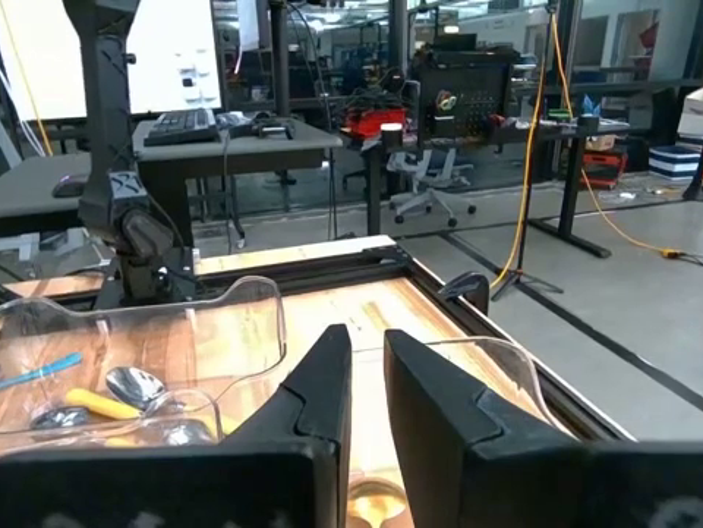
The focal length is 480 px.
Q1. Which sits further from the lens, the surface at (699, 458) or the surface at (350, 47)? Use a full sentence.
A1. Of the two, the surface at (350, 47) and the surface at (699, 458), the farther is the surface at (350, 47).

Q2. Could you estimate how far the surface at (668, 314) is from the camera in feet? Use a full sentence.
A2. The z-distance from the camera to the surface at (668, 314) is 7.7 ft.

Q3. How far does the surface at (276, 424) lie from the point of view of this shot in feet? Use a full sentence.
A3. By my estimate, the surface at (276, 424) is 0.2 ft from the camera.

Q4. the depth at the surface at (132, 211) in feet? Use a full sentence.
A4. The image puts the surface at (132, 211) at a depth of 1.8 ft.

Q5. the depth at the surface at (473, 34) in feet? Use a full sentence.
A5. The z-distance from the camera to the surface at (473, 34) is 11.6 ft.

